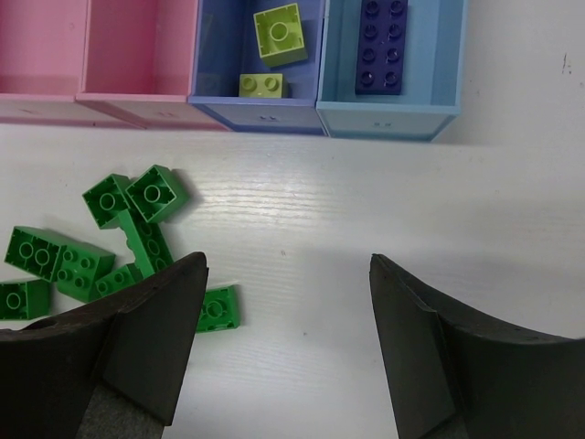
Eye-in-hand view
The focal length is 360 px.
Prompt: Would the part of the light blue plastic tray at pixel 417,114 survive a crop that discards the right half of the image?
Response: No

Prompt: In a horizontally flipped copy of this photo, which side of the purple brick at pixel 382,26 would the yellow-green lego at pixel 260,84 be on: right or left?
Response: Right

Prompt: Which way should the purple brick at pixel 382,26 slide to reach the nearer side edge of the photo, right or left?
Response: Right

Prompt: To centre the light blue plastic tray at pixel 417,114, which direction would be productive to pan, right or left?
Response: Right

